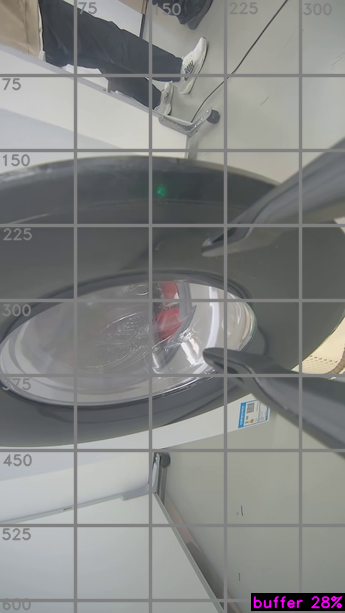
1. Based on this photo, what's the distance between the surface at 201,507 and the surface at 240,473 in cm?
23.3 cm
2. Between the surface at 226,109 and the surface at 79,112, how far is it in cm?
58.3 cm
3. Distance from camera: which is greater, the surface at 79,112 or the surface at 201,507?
the surface at 79,112
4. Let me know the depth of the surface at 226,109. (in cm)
94.8 cm
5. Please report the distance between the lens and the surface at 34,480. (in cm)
77.8 cm
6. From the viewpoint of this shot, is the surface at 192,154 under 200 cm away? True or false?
true
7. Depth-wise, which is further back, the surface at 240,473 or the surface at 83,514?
the surface at 83,514
